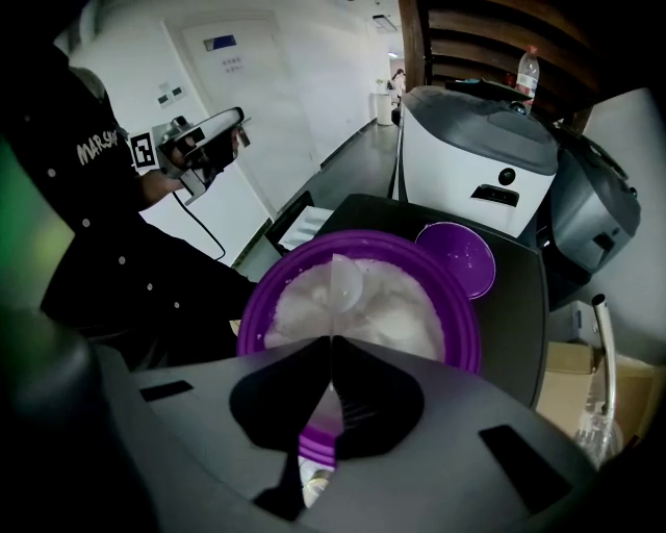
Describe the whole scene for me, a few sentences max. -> A wide-angle wrist view looks down on a dark table with a large purple tub of white powdery or grainy material and a smaller purple container next to it. Bulky white and grey appliances with dark lids sit to the right. A person in dark clothes stands on the left holding a gripper-like device with a square black-and-white marker, and a white corridor with a door runs behind.
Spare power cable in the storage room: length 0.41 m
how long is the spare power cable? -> 0.41 m
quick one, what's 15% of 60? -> 9
What depth does the camera see the purple tub near (258, 305) at? Use a full sentence. -> From the viewpoint of this photo, the purple tub near (258, 305) is 12.3 centimeters away.
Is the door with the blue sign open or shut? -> Shut
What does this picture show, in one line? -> A gripper's view of a big purple tub of white material on a dark table, with a person holding a similar device on the left and appliances on the right.
